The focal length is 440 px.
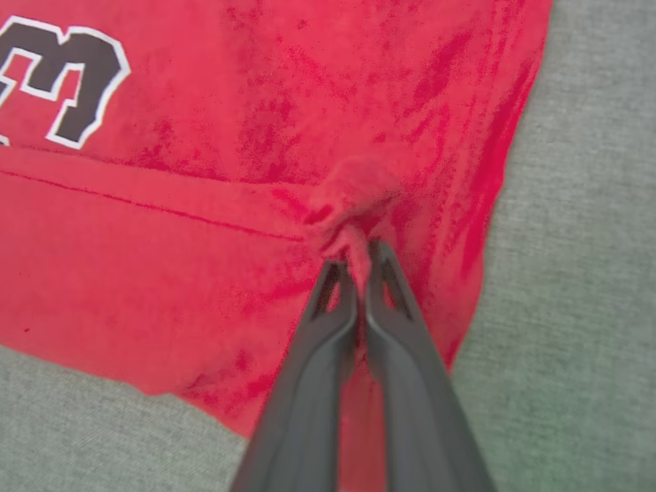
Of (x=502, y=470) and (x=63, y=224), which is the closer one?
(x=502, y=470)

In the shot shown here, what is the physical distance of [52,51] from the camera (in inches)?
6.78

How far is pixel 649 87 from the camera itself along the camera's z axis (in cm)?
11.8

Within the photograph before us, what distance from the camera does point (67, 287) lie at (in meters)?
0.150

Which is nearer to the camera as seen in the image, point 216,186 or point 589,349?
point 589,349

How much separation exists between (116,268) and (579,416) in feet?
0.475

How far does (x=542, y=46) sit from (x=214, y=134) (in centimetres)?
10.7

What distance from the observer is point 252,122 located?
0.142 metres

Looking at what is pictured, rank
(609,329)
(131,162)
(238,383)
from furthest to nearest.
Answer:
(131,162)
(238,383)
(609,329)

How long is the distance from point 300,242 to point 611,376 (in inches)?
3.61

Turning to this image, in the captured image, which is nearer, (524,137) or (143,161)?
(524,137)

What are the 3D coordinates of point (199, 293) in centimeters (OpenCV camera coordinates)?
(-4.0, 1.4, 13.6)

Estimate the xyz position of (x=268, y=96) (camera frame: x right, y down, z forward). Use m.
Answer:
(-0.020, -0.050, 0.143)

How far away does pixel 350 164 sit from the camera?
0.130m

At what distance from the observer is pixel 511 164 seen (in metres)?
0.123

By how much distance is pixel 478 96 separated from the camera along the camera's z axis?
125 mm

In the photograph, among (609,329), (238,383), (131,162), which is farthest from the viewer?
(131,162)

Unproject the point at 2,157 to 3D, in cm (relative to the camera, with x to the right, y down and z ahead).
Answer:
(-12.3, -3.3, 16.6)

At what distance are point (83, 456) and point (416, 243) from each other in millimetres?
129

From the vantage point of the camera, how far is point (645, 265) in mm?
110

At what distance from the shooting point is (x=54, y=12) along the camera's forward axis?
17.7cm

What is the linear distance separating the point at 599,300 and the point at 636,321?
10mm

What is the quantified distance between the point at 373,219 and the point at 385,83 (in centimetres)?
4.4
